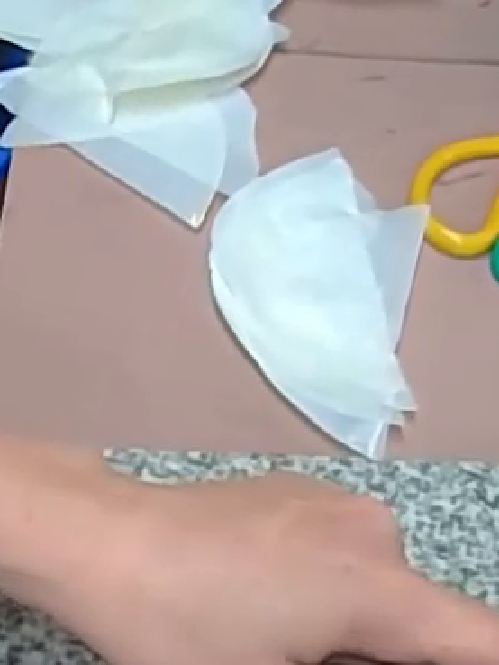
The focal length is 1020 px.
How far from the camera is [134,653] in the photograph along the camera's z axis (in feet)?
0.890

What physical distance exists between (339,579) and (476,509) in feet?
0.354

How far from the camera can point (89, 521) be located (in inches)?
10.97

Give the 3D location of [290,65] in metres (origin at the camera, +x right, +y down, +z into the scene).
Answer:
(0.024, -0.150, 0.561)

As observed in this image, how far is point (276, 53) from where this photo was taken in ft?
1.853

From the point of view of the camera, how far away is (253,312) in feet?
1.434

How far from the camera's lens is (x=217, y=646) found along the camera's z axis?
268 mm

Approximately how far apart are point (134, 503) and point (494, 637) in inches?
3.95

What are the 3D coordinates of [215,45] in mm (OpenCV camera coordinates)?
(-19, -155, 538)

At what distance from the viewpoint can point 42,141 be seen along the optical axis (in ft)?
1.628

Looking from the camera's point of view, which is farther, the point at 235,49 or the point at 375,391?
the point at 235,49

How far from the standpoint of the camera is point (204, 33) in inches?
21.64

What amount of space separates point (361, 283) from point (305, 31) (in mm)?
186

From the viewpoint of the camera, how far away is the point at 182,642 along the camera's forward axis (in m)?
0.269

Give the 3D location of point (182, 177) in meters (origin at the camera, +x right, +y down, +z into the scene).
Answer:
(-0.032, -0.074, 0.482)

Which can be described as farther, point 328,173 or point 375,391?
point 328,173

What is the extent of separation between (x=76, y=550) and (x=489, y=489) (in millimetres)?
164

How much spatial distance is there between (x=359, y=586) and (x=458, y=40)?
1.323ft

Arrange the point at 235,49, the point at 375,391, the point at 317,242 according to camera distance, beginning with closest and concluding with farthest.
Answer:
the point at 375,391 → the point at 317,242 → the point at 235,49

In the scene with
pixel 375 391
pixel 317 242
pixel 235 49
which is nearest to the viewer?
pixel 375 391

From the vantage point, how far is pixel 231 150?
0.496 meters

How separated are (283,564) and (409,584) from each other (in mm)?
33

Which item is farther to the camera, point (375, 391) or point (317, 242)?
point (317, 242)
